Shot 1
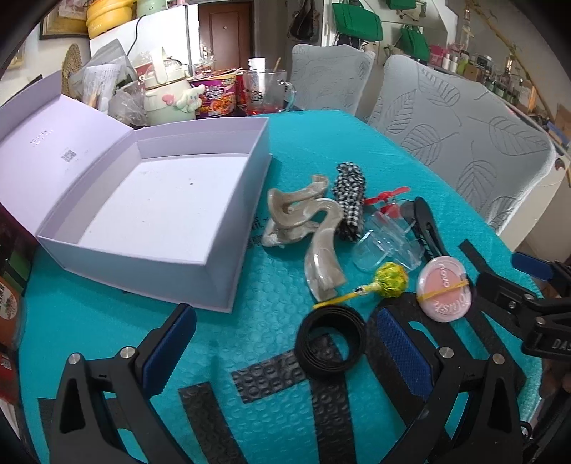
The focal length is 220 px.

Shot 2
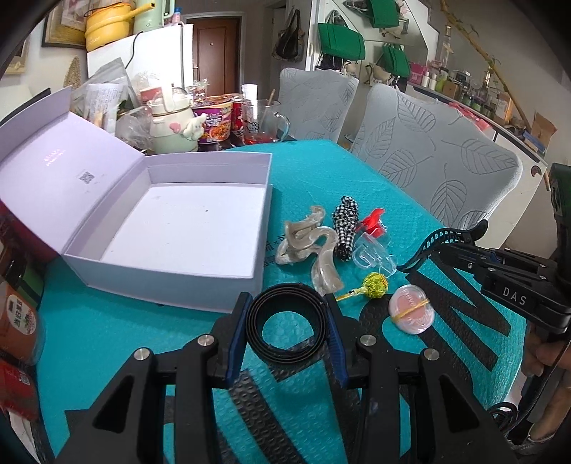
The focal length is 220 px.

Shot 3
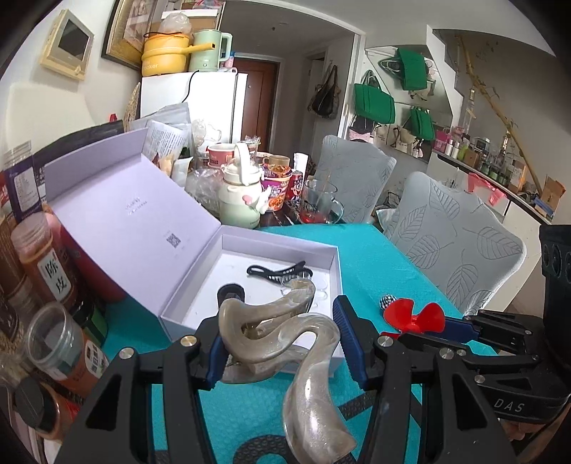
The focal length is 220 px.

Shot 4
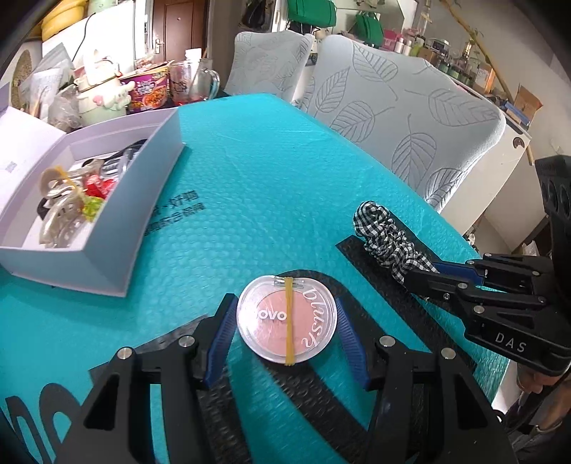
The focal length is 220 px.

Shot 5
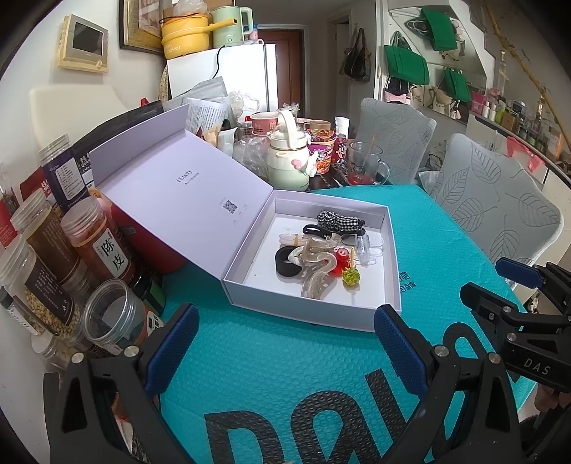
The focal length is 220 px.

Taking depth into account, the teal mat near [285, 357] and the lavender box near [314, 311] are 2.7 inches apart.
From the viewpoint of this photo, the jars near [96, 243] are 7.1 inches away.
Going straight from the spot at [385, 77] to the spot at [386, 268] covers 77.5 inches.
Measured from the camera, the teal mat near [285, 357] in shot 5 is 9.5 inches away.
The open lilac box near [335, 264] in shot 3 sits 14.5 inches from the camera.
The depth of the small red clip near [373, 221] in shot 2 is 9.9 inches.
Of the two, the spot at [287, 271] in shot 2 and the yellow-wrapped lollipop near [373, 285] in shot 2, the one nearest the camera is the yellow-wrapped lollipop near [373, 285] in shot 2.
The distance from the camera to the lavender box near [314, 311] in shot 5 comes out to 10.0 inches.
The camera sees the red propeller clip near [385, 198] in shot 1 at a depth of 7.8 inches.
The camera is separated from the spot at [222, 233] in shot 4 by 6.9 inches.
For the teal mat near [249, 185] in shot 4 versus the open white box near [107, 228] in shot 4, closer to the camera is the open white box.
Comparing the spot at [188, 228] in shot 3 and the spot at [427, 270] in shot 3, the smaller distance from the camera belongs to the spot at [188, 228] in shot 3.
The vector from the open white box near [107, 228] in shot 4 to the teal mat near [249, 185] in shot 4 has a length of 5.5 inches.
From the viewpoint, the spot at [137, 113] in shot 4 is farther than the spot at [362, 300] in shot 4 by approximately 2.0 inches.
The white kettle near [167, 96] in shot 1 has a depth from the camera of 10.8 inches.
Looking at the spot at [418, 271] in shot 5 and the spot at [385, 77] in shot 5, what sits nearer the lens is the spot at [418, 271] in shot 5.
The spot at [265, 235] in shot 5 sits 15.6 inches from the camera.
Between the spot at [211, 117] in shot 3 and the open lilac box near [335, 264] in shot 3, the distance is 35.5 inches.
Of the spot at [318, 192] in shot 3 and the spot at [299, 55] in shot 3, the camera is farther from the spot at [299, 55] in shot 3.
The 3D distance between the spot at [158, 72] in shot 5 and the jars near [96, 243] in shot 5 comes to 41.8 inches.
